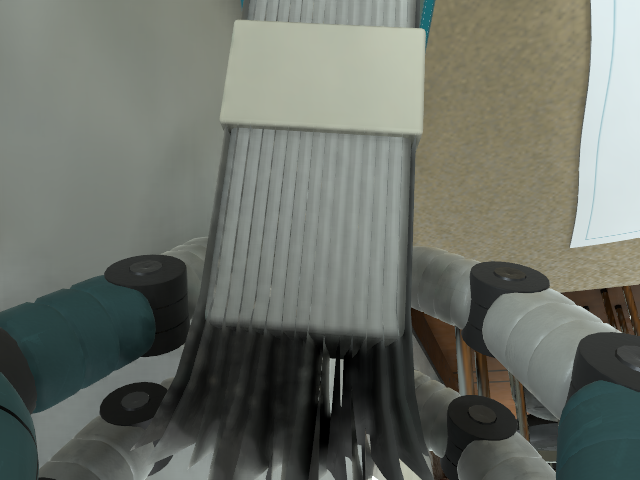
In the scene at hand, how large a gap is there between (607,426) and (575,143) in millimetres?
326

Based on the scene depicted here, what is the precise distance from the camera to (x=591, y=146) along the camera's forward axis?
34.0 centimetres

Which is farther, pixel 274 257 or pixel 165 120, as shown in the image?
pixel 165 120

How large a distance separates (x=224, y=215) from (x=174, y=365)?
11.0 cm

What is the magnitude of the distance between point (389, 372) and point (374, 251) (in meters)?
0.030

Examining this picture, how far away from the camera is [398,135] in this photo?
99mm

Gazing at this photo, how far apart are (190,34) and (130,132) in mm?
74

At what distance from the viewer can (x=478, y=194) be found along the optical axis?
1.293 ft

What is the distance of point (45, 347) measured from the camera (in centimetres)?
7.9

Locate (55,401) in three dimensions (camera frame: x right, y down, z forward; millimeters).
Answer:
(-44, 27, 83)

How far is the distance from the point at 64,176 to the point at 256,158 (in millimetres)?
85

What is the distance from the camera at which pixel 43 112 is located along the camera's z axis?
0.150m

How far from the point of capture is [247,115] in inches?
3.93

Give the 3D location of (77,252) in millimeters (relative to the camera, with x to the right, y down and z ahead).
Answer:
(-75, 4, 153)

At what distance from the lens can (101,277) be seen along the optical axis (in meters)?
0.099

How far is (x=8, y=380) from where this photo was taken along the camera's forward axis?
0.242 ft

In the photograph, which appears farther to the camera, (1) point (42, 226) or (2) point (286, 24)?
(1) point (42, 226)

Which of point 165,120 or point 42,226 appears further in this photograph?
point 165,120

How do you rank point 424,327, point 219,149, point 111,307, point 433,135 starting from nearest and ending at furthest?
1. point 111,307
2. point 219,149
3. point 433,135
4. point 424,327

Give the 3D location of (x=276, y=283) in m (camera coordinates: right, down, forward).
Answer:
(-0.008, 0.008, 0.092)

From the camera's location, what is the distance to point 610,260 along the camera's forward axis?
1.468 ft

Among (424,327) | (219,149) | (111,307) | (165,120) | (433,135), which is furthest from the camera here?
(424,327)

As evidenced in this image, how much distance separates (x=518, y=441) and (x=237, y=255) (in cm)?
7.6
